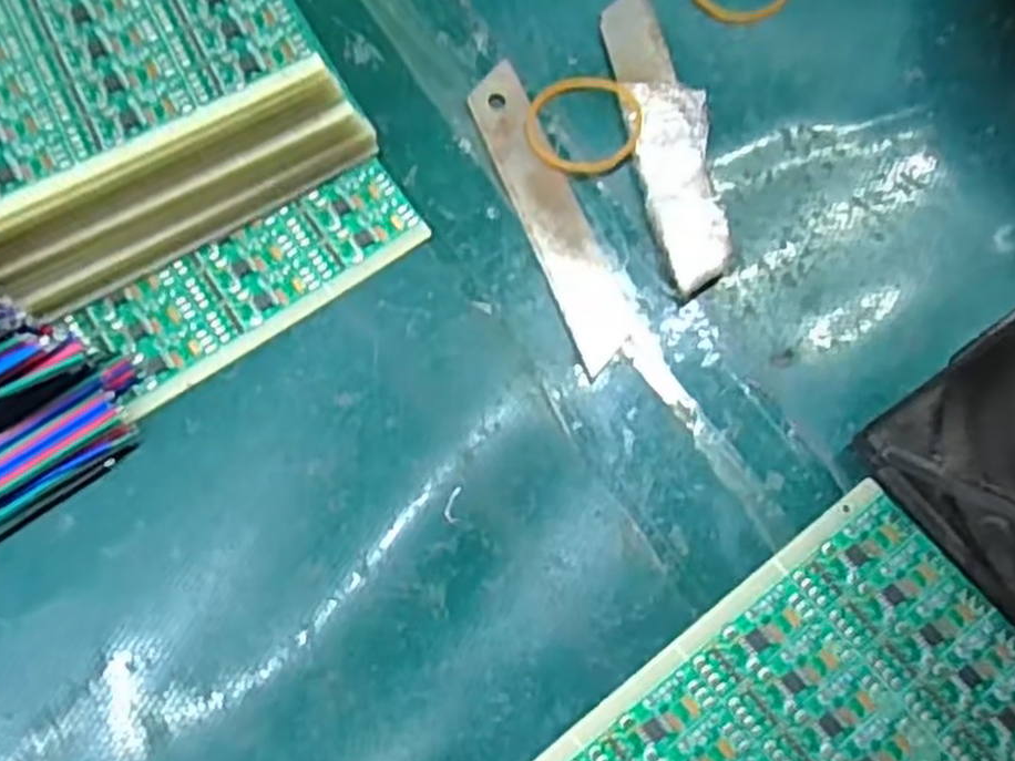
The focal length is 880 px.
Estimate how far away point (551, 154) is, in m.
0.252
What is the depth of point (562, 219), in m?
0.244
